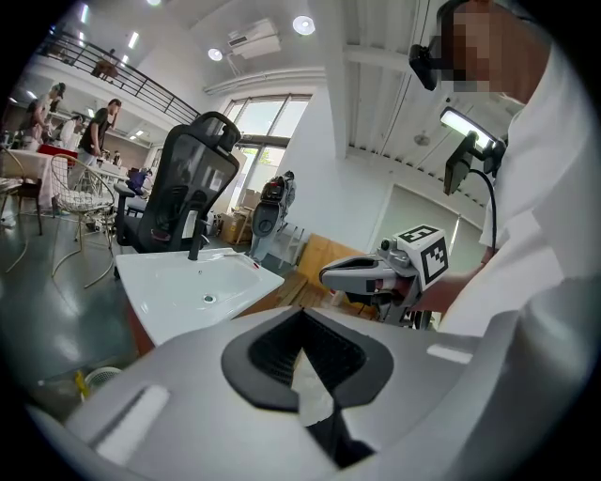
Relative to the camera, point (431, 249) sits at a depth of 5.8 inches.
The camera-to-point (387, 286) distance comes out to 7.0 inches.
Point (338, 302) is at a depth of 87.7 inches.
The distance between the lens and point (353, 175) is 100.6 inches.
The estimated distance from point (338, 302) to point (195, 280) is 89.1 inches.
